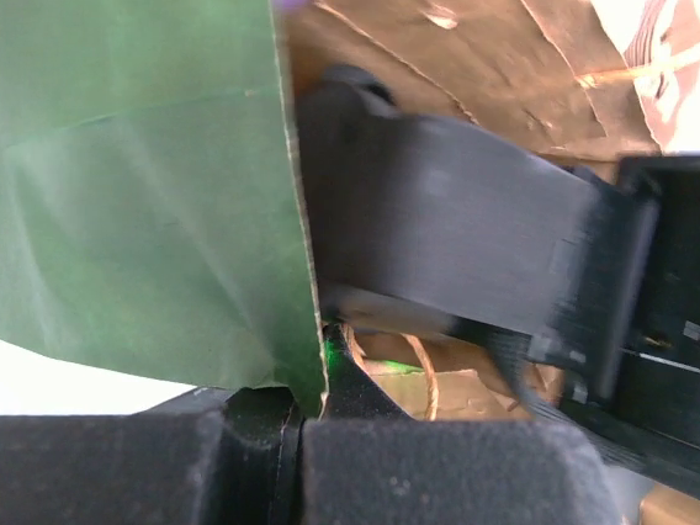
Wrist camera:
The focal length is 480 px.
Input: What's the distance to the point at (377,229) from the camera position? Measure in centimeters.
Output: The camera is 9.1 cm from the point at (377,229).
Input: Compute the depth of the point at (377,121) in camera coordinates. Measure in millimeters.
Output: About 95 mm from the camera.
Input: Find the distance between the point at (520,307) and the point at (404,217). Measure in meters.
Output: They're about 0.039 m apart.
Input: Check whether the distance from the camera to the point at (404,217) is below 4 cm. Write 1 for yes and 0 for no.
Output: 0
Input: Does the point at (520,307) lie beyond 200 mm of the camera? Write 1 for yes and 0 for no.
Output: 0
